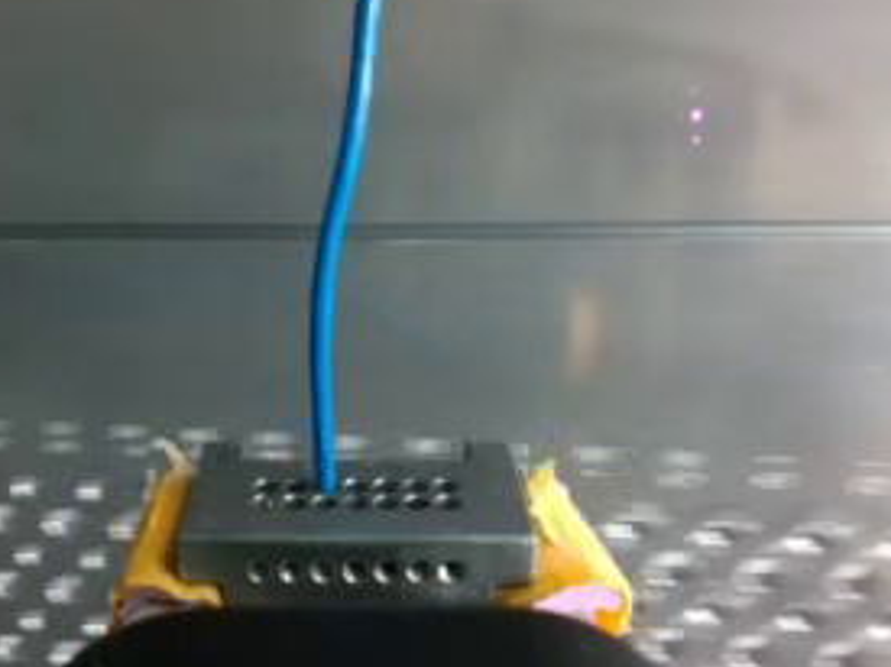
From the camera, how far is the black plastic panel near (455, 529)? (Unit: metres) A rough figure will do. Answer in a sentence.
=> In this image, the depth of the black plastic panel near (455, 529) is roughly 0.11 m.
